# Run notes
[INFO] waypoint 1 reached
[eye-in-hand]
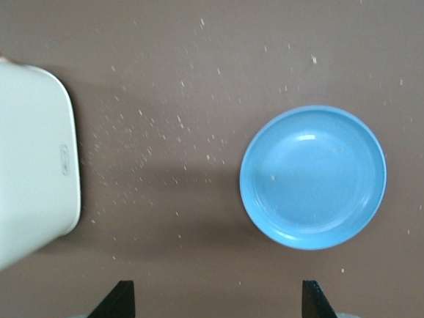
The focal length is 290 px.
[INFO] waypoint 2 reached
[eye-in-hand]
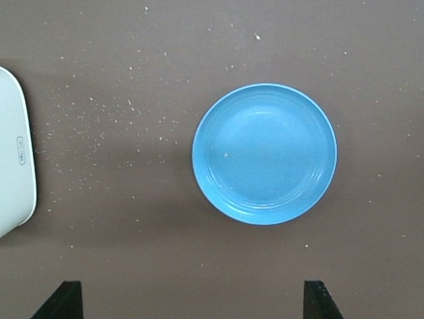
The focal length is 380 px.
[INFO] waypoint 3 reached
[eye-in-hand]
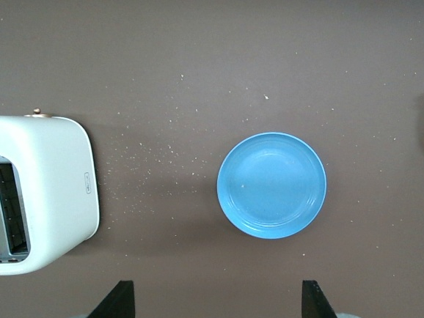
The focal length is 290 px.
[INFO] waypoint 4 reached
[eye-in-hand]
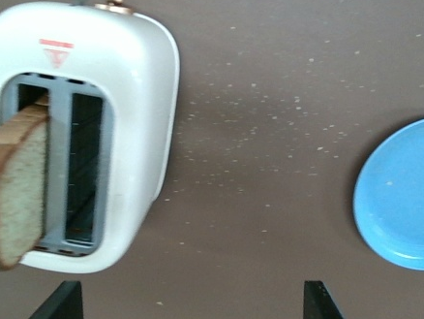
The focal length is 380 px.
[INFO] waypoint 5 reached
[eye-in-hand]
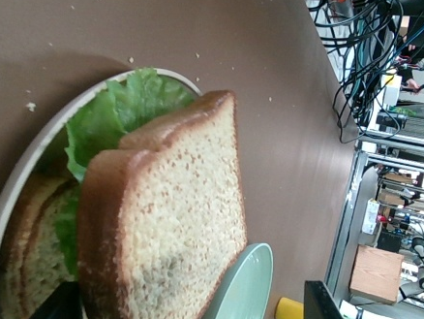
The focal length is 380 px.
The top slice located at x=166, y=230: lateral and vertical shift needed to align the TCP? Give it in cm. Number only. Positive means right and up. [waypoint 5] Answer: [-1.1, 2.8]
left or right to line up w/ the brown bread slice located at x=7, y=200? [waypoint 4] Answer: left
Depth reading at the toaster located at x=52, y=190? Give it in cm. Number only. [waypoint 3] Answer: 39.8
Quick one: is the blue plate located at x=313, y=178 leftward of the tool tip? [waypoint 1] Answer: no
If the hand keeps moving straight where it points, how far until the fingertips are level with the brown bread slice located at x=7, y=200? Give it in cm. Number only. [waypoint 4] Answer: 8.2
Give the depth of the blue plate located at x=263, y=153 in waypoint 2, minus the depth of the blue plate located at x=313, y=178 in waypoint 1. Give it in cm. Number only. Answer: 12.9
